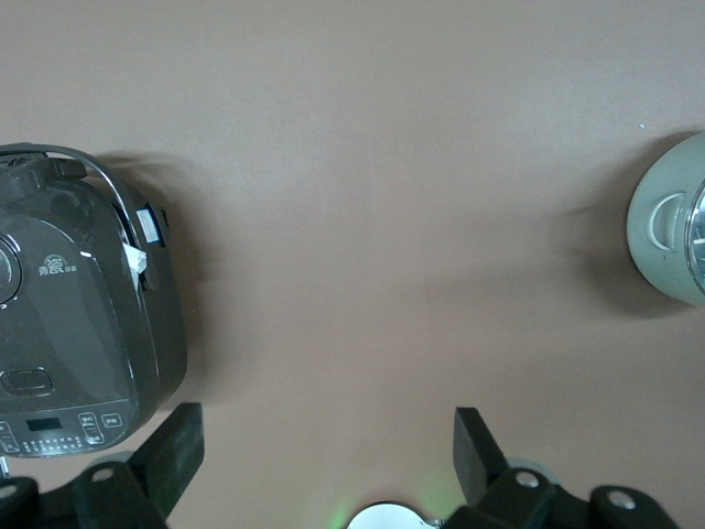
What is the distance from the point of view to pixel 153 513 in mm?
86

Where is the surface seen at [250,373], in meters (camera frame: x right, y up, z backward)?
(-0.172, -0.169, -0.696)

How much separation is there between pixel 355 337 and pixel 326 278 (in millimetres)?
106

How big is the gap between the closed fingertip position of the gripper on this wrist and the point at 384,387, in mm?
549

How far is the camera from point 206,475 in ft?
2.403

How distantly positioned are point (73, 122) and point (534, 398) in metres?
0.832

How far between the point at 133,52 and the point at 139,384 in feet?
1.519

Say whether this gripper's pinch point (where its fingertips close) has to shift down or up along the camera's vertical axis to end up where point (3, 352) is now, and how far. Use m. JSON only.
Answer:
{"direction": "down", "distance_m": 0.032}

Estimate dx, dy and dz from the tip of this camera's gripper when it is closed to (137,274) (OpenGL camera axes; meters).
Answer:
(-0.252, 0.055, -0.345)

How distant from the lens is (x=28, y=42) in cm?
60.7

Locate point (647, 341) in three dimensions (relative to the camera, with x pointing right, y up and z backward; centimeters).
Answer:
(46.1, -11.4, -67.0)

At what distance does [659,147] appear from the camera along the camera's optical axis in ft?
2.019

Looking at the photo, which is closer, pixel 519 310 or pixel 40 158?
pixel 40 158

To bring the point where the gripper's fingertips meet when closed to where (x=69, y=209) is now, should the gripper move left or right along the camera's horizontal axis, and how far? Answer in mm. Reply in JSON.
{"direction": "left", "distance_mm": 315}

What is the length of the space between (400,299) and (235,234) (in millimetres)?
273

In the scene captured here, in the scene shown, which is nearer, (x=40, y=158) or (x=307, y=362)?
(x=40, y=158)

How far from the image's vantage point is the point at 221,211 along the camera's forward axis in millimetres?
647

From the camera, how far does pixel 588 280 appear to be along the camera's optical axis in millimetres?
654

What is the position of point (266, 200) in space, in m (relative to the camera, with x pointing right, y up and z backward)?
(-0.135, 0.104, -0.642)

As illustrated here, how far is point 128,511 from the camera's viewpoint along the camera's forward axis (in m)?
0.086

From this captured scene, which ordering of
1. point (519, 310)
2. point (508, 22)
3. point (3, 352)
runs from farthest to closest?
point (519, 310)
point (508, 22)
point (3, 352)

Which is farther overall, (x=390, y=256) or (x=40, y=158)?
(x=390, y=256)

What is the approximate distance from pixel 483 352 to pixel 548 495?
60.6cm

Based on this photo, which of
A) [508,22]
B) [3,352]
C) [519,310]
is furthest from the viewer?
[519,310]

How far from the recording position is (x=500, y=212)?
0.638 metres

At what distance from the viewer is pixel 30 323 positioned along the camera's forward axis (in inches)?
18.59

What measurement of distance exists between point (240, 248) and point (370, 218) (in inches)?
8.06
